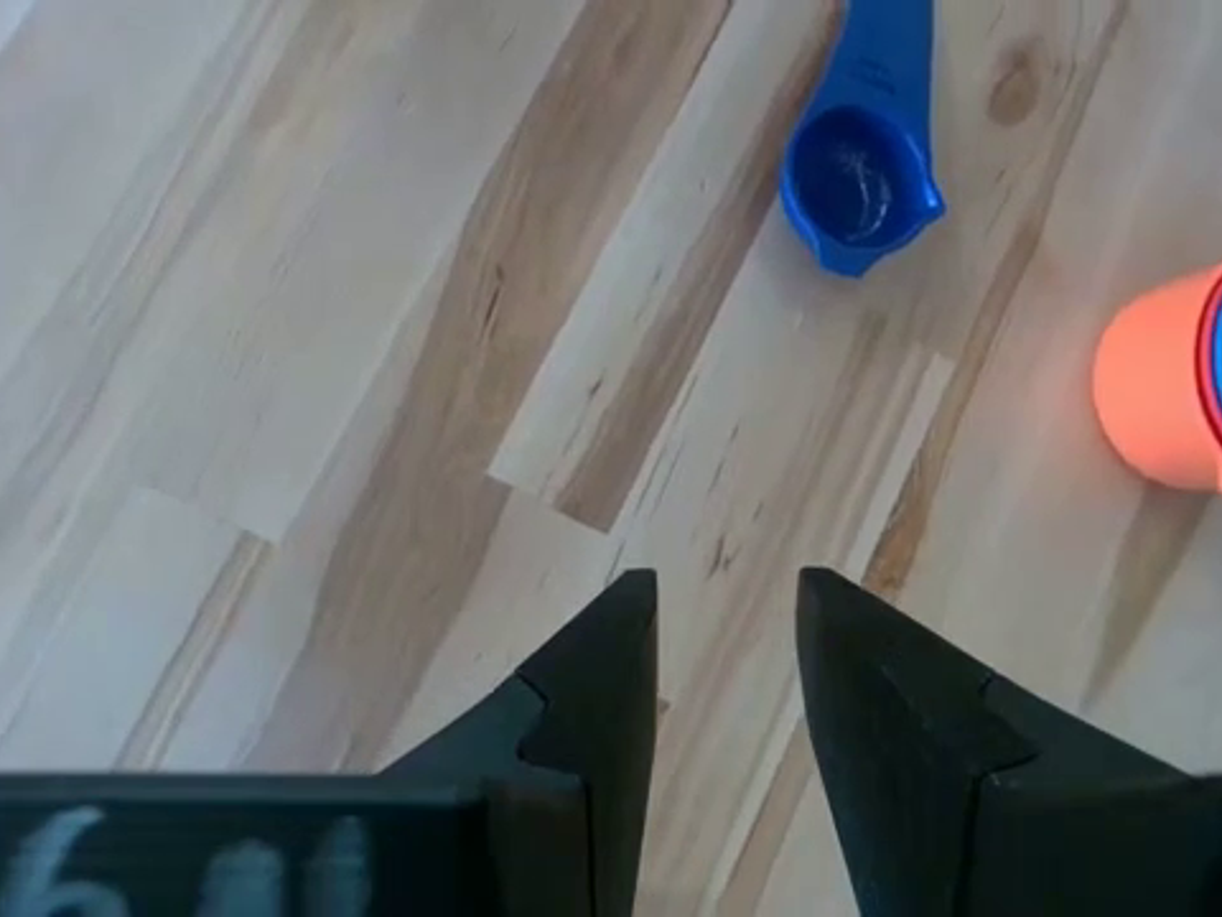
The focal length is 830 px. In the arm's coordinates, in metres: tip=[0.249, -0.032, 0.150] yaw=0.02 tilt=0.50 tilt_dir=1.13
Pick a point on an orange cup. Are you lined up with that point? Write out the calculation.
Orange cup: at (1146, 373)
Going straight down, the gripper lands at: (579, 571)
Offset right in the picture ~ 0.191 m
Offset up in the picture ~ 0.066 m
Picture right, in the arm's axes = (cos(yaw), sin(yaw)) = (cos(0.02), sin(0.02)) = (1.000, 0.020)
Picture up, in the arm's axes = (-sin(yaw), cos(yaw)) = (-0.020, 1.000)
Move = offset right * picture right + offset up * picture up = 0.191 * (1.000, 0.020) + 0.066 * (-0.020, 1.000) = (0.190, 0.070) m
New position = tip + move = (0.249, -0.032) + (0.190, 0.070) = (0.439, 0.038) m
Length of the move = sqrt(0.190**2 + 0.070**2) = 0.202 m
Lined up (within 0.02 m)? 0.202 >= 0.02, so no
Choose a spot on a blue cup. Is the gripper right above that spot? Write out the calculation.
Blue cup: at (864, 199)
Going straight down, the gripper lands at: (579, 571)
Offset right in the picture ~ 0.098 m
Offset up in the picture ~ 0.129 m
Picture right, in the arm's axes = (cos(yaw), sin(yaw)) = (cos(0.02), sin(0.02)) = (1.000, 0.020)
Picture up, in the arm's axes = (-sin(yaw), cos(yaw)) = (-0.020, 1.000)
Move = offset right * picture right + offset up * picture up = 0.098 * (1.000, 0.020) + 0.129 * (-0.020, 1.000) = (0.095, 0.131) m
New position = tip + move = (0.249, -0.032) + (0.095, 0.131) = (0.344, 0.099) m
Length of the move = sqrt(0.095**2 + 0.131**2) = 0.162 m
Lined up (within 0.02 m)? 0.162 >= 0.02, so no
